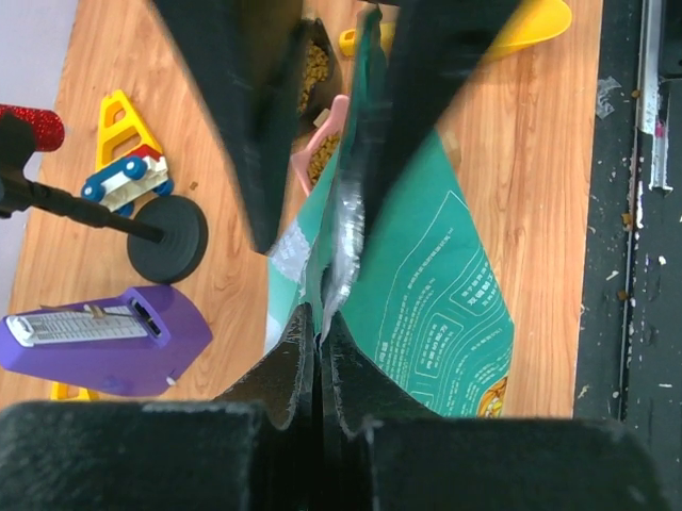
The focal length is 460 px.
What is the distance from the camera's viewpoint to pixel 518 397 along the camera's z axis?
1.374 feet

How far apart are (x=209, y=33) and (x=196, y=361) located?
1.581ft

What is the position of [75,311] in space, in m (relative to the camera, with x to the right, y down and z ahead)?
(-0.244, 0.051, 0.410)

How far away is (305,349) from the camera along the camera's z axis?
10.3 centimetres

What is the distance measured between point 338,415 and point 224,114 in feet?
0.23

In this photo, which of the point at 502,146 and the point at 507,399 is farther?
the point at 502,146

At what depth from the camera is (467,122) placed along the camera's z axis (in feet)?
1.56

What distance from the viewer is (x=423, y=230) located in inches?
7.32

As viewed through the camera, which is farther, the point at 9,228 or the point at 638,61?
the point at 9,228

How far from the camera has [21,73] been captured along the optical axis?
2.011 feet

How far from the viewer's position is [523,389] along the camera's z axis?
16.50 inches

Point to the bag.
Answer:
(427, 287)

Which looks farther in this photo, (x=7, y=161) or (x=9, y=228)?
(x=9, y=228)

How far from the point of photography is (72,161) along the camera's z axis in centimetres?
63.0

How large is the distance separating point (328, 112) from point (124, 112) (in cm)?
32.0

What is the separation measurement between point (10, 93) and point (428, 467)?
2.507 feet

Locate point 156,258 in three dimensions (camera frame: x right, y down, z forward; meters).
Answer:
(-0.221, 0.003, 0.540)

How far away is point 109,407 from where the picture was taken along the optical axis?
33 millimetres
